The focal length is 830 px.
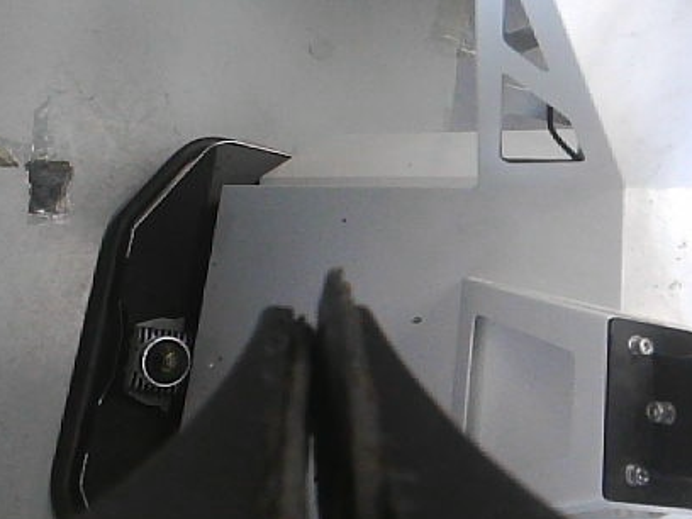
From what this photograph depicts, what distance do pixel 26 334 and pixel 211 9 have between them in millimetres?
463

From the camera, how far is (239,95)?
1062 millimetres

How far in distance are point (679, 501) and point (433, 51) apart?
94.3 centimetres

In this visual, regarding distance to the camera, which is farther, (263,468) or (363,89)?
(363,89)

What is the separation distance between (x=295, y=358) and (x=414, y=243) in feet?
1.74

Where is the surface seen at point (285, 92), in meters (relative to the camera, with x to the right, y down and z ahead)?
(-0.081, -0.223, 1.096)

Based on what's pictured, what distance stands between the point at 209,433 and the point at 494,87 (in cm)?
44.8

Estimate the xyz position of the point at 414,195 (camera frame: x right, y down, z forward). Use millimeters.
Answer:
(53, -49, 644)

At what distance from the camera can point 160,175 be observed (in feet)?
3.05

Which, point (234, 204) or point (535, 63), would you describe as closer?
point (535, 63)

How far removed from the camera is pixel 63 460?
890 mm

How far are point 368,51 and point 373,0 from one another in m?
0.08

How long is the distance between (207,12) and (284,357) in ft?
3.32

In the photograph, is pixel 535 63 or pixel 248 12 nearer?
pixel 535 63

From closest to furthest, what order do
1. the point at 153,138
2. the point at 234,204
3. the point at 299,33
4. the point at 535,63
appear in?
the point at 535,63 < the point at 234,204 < the point at 153,138 < the point at 299,33

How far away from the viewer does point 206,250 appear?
909 millimetres

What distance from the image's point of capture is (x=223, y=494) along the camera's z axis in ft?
0.24

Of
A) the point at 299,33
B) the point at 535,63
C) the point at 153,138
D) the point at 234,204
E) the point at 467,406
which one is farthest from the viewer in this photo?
the point at 299,33

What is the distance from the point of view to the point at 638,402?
360 mm

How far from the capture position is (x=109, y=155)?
972 mm

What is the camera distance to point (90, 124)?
965mm

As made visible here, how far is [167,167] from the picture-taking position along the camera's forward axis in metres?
0.93

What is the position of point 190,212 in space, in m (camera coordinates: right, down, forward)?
(-0.171, -0.051, 0.908)
